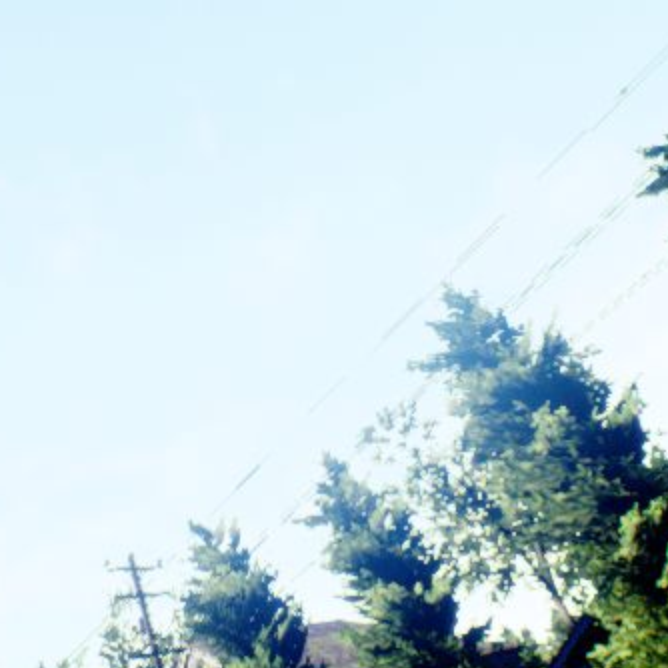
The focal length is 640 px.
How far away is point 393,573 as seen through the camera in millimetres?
16316

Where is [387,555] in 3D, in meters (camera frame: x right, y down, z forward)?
(1.06, 5.25, 15.95)

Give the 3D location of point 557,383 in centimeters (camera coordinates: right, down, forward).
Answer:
(438, 98, 1421)

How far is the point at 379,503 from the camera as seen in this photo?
1658 cm

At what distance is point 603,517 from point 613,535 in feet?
1.13

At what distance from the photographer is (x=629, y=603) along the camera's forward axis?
12.8 m

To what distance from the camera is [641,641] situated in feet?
40.3

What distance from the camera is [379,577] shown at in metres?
16.3

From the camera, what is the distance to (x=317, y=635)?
3124 centimetres

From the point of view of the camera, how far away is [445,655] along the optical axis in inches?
588

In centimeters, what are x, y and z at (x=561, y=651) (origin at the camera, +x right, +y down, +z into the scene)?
(519, 759, 1691)

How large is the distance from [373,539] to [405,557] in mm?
1159

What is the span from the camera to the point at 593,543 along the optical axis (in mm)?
13405

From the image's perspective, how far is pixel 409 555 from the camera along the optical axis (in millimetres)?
15451
